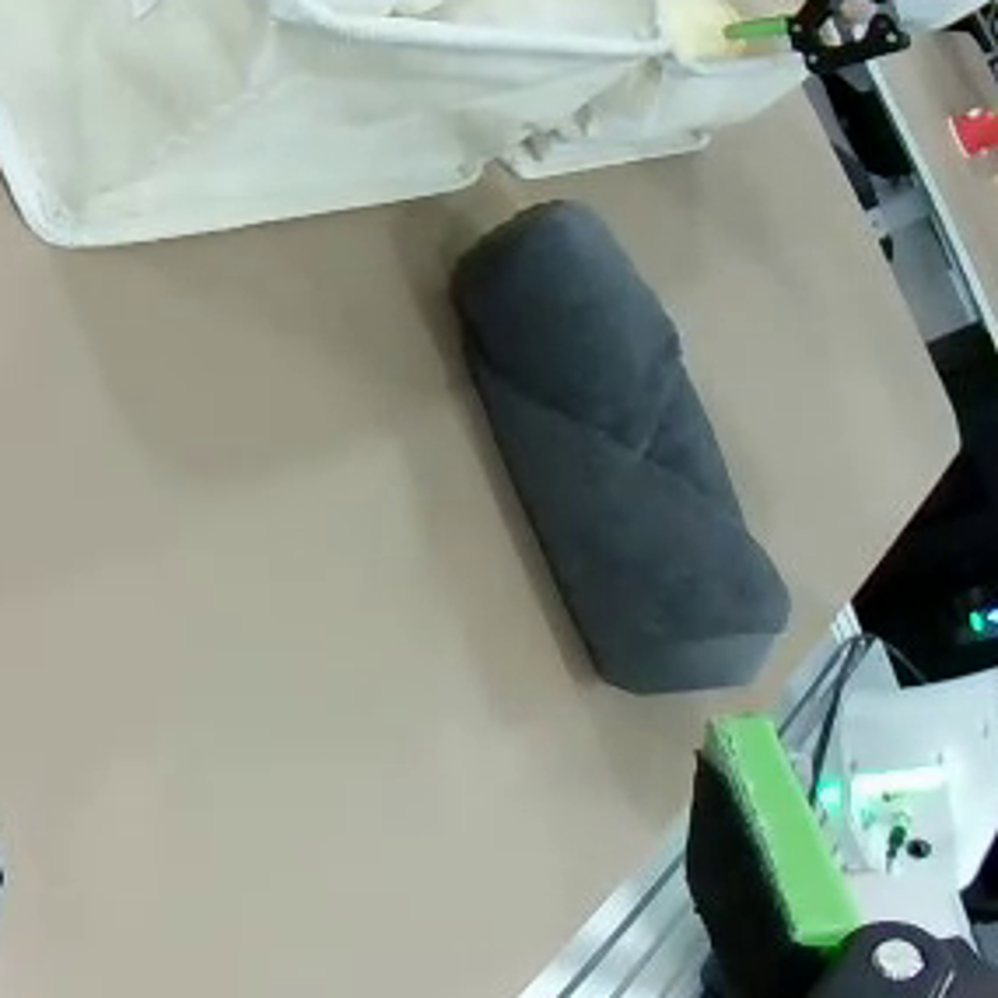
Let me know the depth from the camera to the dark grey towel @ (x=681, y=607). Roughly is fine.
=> 50 cm
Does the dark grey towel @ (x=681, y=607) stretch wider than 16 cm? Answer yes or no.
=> no
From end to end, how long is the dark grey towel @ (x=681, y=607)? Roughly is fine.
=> 21 cm
